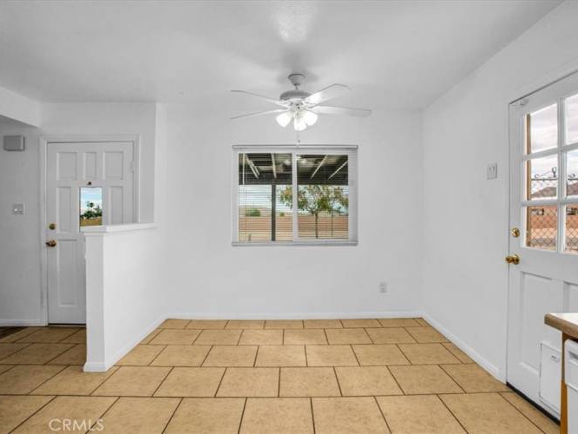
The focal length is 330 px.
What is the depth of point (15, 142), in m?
3.57
